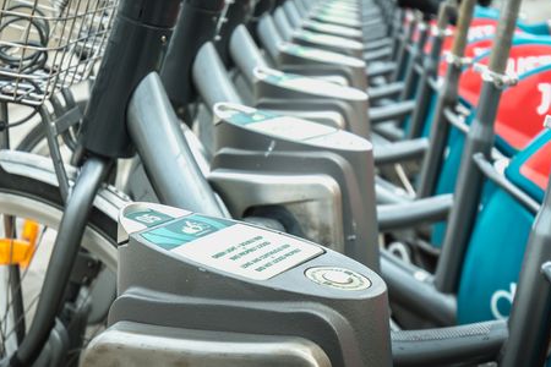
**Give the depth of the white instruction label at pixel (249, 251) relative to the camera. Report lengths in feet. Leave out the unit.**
4.8

